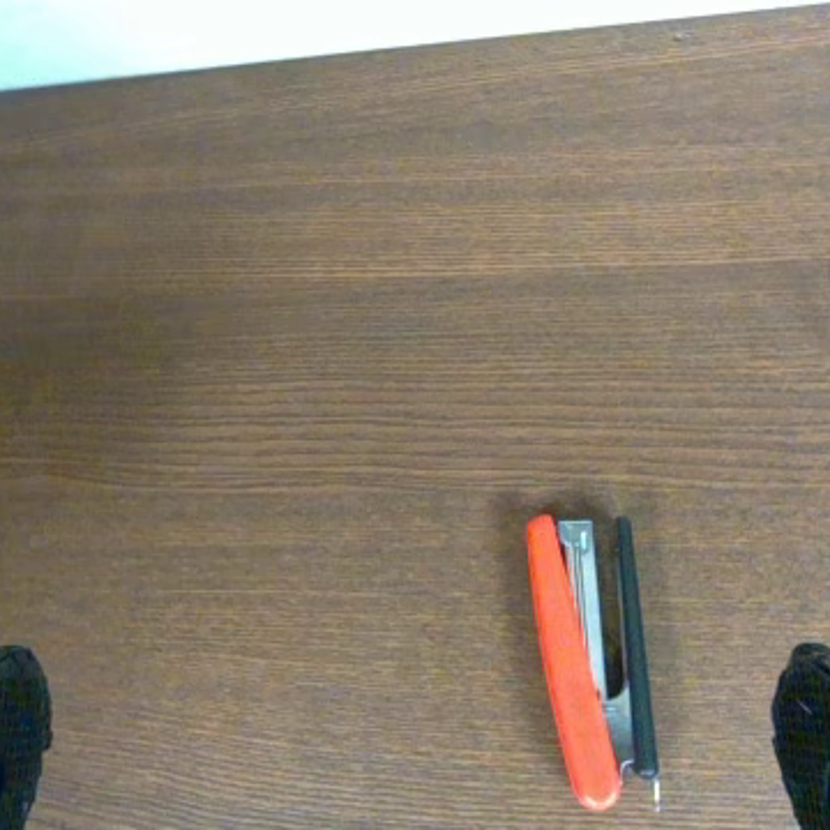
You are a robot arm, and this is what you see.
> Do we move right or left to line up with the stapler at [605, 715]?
Right!
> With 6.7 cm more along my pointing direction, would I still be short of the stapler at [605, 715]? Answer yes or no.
Yes.
